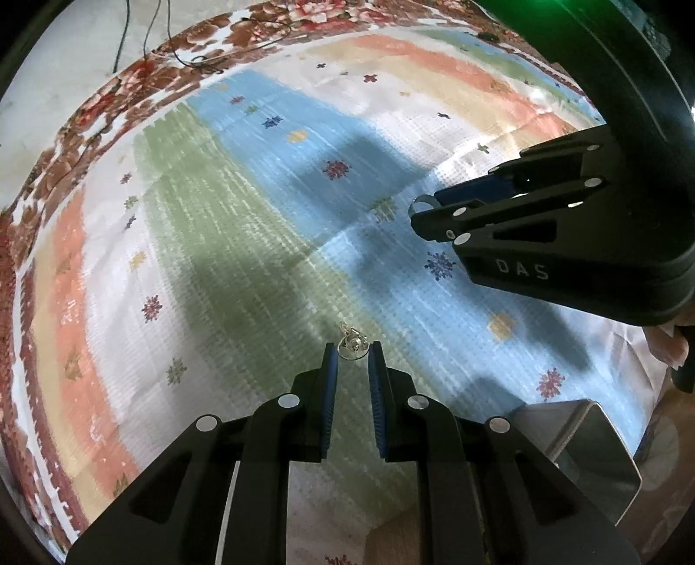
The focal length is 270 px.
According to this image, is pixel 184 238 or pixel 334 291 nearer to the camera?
pixel 334 291

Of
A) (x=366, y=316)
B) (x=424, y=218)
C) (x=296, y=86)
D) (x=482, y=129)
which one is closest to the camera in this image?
(x=424, y=218)

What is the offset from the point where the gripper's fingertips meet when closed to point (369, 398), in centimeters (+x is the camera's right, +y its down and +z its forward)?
(1.0, 3.1, 1.6)

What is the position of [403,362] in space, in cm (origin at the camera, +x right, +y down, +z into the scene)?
(3.1, 4.5, 15.4)

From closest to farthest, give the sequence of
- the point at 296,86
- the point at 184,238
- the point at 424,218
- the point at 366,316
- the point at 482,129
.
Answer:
the point at 424,218
the point at 366,316
the point at 184,238
the point at 482,129
the point at 296,86

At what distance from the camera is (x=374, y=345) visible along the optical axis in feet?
0.382

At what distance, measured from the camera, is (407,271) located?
0.174 meters

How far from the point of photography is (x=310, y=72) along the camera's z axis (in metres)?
0.296

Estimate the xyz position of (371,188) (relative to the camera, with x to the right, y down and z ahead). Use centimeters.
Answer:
(1.5, -7.7, 20.0)

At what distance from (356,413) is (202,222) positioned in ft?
0.621

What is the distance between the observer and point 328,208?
0.637 feet

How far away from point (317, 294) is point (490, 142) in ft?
0.774

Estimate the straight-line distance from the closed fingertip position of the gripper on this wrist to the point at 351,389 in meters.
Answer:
0.031

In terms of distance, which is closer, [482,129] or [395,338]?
[395,338]

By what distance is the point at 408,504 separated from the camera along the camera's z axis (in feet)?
0.393

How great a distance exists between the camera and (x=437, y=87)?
0.265 meters

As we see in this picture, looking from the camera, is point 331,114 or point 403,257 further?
point 331,114

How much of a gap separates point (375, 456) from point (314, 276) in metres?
0.120

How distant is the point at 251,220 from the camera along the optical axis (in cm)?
19.4

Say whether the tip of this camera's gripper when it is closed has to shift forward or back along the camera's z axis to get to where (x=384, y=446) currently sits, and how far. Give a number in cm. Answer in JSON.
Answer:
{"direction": "back", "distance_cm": 6.6}

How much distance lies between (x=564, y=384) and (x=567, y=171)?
0.139 metres

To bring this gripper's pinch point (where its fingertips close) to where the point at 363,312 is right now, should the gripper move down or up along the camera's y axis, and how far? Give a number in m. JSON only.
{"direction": "up", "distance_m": 0.019}

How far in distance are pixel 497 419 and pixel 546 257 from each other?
1.89 inches

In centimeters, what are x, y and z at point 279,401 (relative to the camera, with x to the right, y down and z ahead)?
(-2.2, 3.5, 7.5)

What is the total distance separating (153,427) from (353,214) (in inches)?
8.62

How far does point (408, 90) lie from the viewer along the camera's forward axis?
0.842 ft

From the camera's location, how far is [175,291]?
17.3cm
